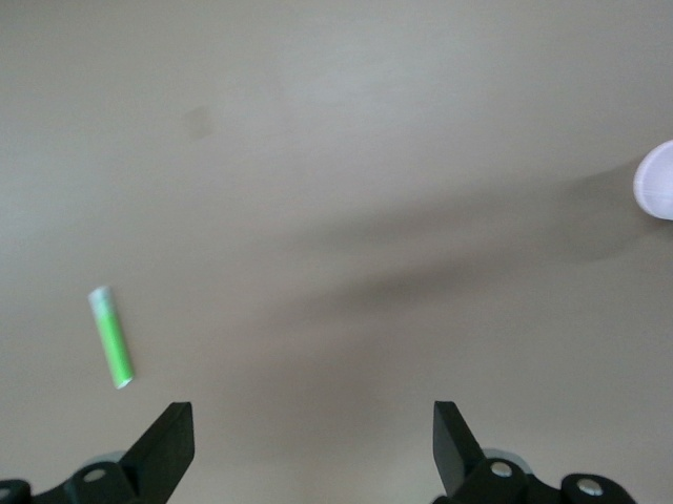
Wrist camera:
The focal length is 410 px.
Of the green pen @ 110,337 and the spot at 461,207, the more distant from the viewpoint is the green pen @ 110,337.
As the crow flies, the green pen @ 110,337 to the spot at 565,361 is 56 centimeters.
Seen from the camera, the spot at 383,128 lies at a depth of 42 centimeters.
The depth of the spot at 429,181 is 43 centimeters.
